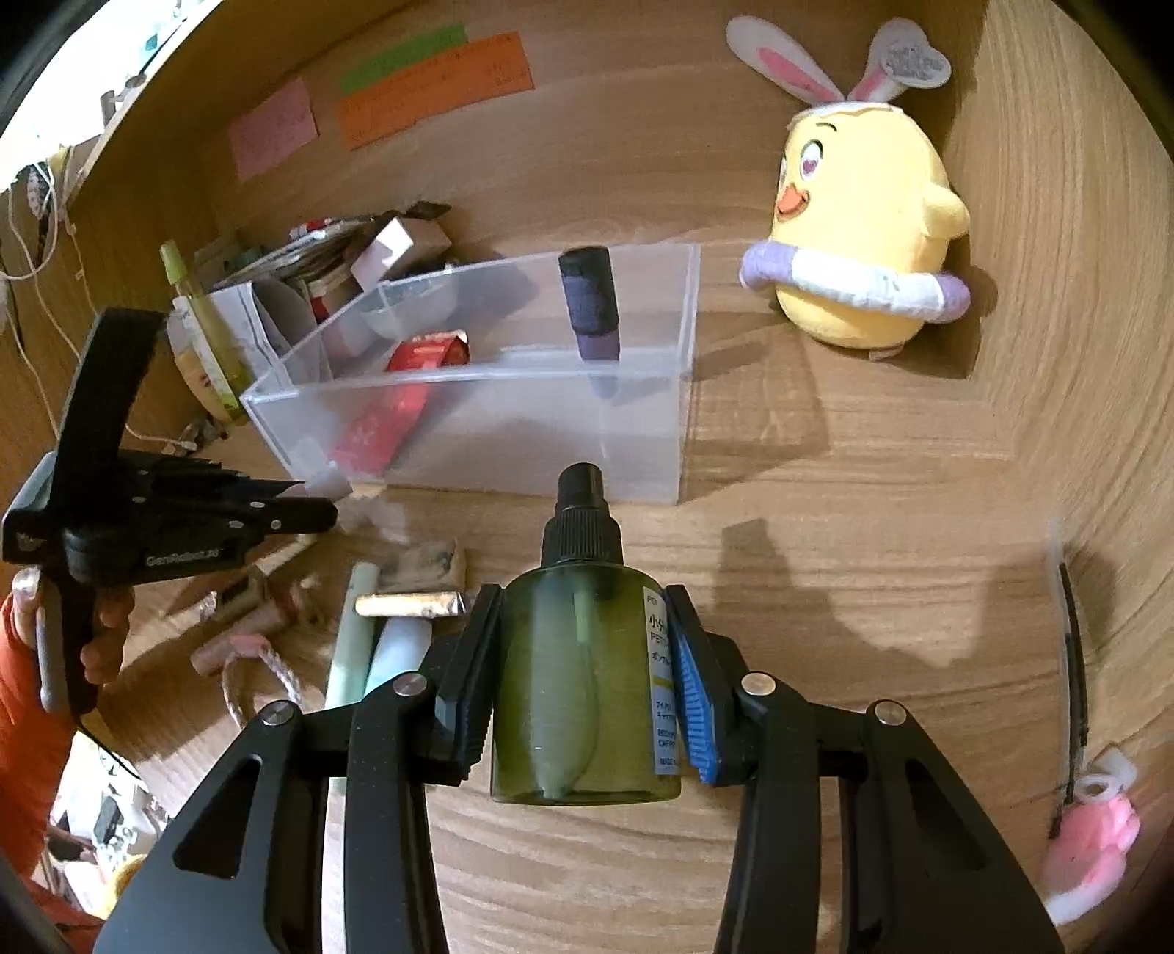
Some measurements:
How broad is the green spray bottle located at (x=588, y=661)?
A) 3.7 cm
B) 6.6 cm
A)

How distant is the yellow chick plush located at (x=858, y=234) from the green spray bottle located at (x=588, y=661)?
A) 53.8 cm
B) 25.3 cm
B)

I'd like to know which is nearer the camera: the green spray bottle located at (x=588, y=661) or the box located at (x=513, y=432).
A) the box
B) the green spray bottle
B)

